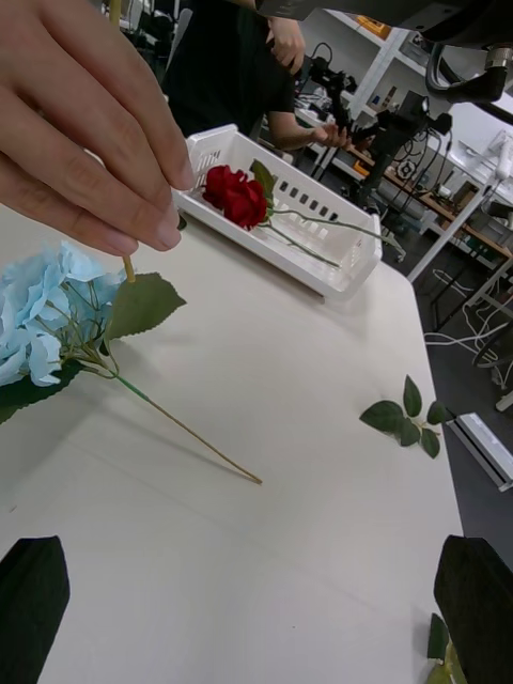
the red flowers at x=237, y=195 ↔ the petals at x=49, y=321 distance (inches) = 20.2
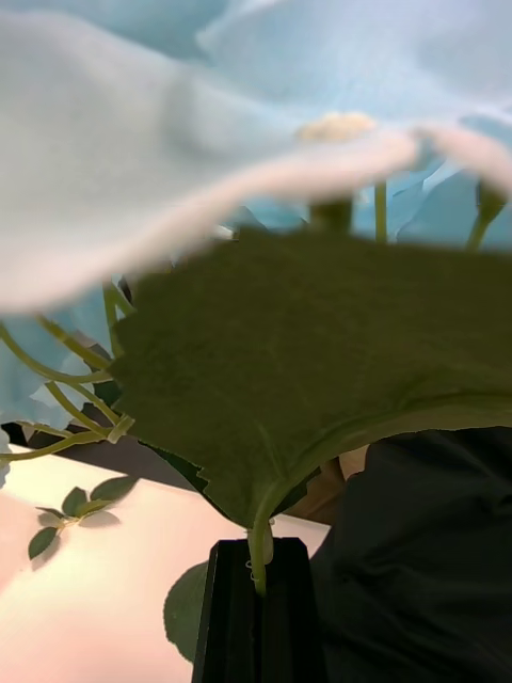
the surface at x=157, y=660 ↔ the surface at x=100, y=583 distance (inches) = 4.5
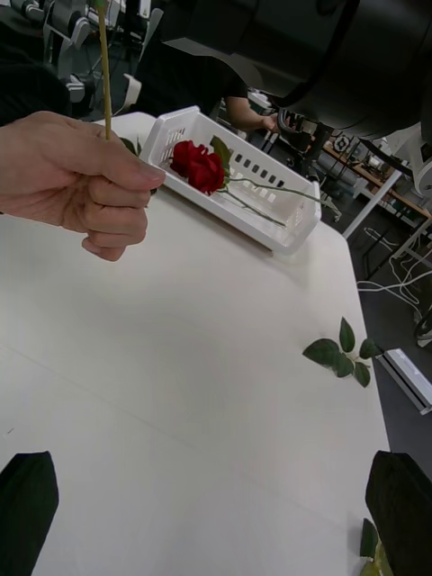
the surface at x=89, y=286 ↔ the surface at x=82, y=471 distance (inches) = 8.6
